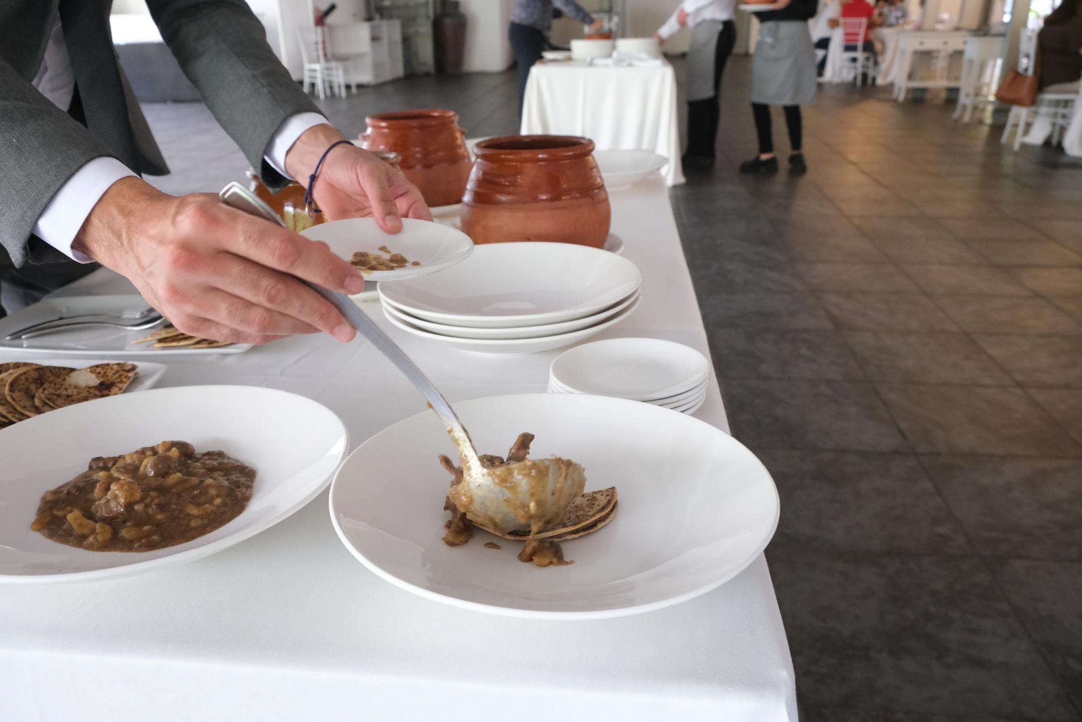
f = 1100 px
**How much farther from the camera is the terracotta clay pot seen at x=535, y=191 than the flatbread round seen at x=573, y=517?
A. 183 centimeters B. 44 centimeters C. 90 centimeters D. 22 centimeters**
B. 44 centimeters

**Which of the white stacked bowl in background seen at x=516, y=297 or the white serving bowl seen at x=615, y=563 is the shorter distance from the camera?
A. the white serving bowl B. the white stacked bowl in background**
A. the white serving bowl

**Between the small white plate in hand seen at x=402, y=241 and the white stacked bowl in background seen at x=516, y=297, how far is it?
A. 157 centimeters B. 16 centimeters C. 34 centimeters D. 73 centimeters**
B. 16 centimeters

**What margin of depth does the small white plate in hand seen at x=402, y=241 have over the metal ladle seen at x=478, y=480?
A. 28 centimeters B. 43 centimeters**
A. 28 centimeters

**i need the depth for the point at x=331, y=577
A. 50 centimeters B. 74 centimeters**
B. 74 centimeters

